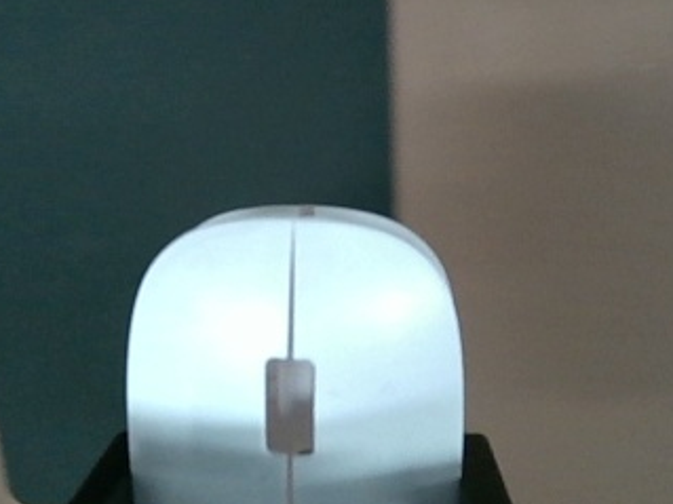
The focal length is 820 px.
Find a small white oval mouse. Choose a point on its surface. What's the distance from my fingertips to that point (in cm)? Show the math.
Where the fingertips would meet: at (299, 499), depth ≈ 16.4 cm
Small white oval mouse: at (294, 338), depth ≈ 12.9 cm
Forward = object depth - fingertip depth = 12.9 - 16.4 = -3.5 cm
Right of the fingertips ≈ 0.1 cm
Down from the fingertips ≈ -3.9 cm
Straight-line distance = sqrt(forward^2 + right^2 + down^2) = sqrt((-3.5)^2 + 0.1^2 + (-3.9)^2) = 5.2 cm
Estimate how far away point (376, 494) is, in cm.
13.2
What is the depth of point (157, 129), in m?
0.28
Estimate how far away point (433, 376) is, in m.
0.13
